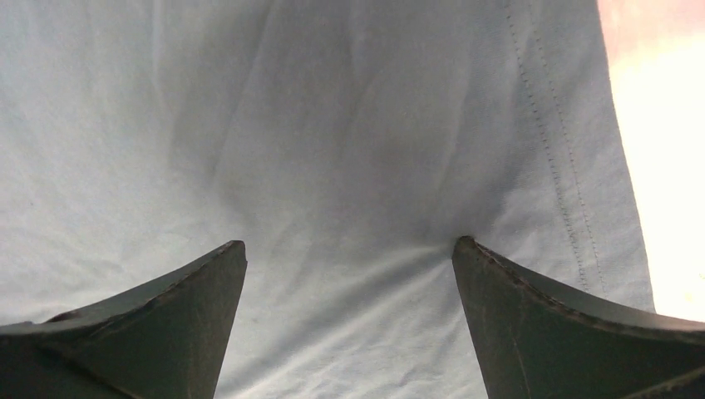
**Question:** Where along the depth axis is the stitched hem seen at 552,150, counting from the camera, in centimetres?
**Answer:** Around 13 centimetres.

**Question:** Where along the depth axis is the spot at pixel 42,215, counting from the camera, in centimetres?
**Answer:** Around 19 centimetres.

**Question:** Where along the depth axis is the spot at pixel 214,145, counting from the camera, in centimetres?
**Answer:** Around 15 centimetres.

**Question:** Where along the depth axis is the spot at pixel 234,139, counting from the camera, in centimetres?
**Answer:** Around 15 centimetres.

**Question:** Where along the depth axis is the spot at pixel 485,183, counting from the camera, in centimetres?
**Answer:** Around 14 centimetres.

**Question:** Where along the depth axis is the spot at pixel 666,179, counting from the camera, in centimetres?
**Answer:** Around 13 centimetres.

